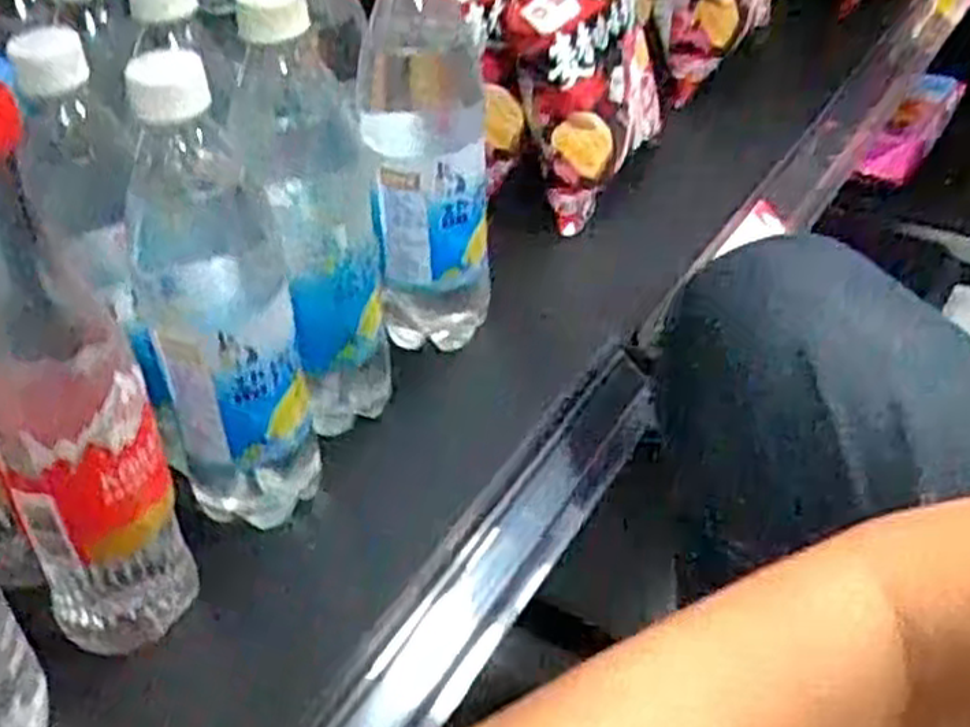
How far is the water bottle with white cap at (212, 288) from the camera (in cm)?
45.8
